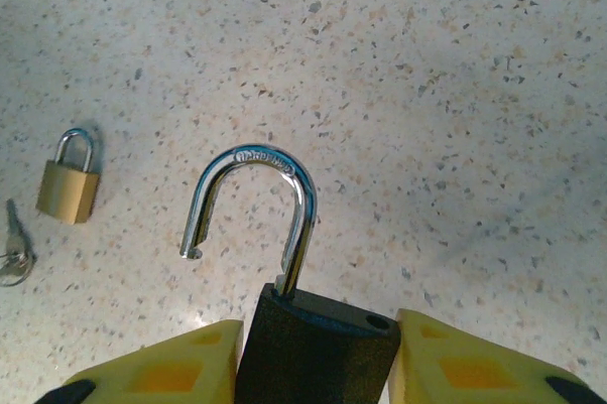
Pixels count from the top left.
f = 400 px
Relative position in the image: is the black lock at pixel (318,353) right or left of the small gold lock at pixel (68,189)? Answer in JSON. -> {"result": "right"}
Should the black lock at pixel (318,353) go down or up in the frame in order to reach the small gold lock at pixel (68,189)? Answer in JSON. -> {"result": "up"}
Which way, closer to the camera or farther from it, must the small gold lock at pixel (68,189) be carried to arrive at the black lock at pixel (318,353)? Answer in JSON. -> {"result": "closer"}
